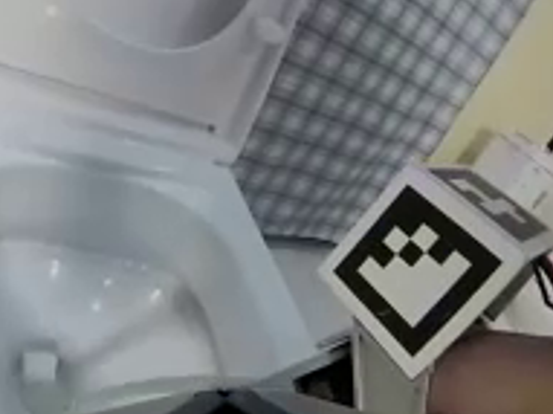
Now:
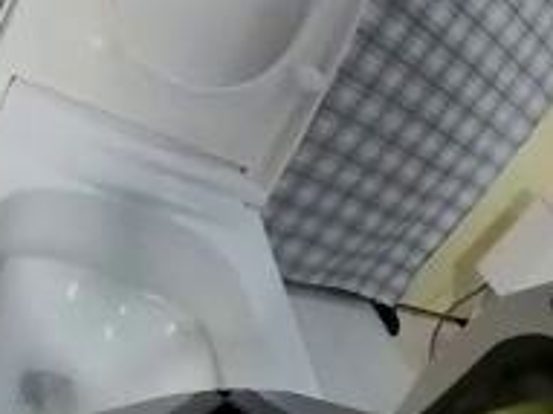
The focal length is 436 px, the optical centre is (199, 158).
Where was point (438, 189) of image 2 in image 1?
[400, 133]
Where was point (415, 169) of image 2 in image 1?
[376, 114]
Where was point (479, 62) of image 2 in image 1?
[432, 5]
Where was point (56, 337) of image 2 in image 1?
[44, 316]
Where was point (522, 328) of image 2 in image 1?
moved
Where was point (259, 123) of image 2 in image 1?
[222, 80]
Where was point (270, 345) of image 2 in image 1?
[258, 301]
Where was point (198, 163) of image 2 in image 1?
[165, 126]
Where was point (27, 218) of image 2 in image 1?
out of view
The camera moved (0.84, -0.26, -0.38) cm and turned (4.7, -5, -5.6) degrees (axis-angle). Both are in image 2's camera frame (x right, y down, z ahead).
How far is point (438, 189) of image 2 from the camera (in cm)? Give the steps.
Match in image 1: (400, 133)
Lens distortion: too large to triangulate
Depth ≈ 109.3 cm
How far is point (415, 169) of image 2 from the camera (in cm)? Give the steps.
Match in image 1: (376, 114)
Lens distortion: too large to triangulate
Depth ≈ 103.6 cm
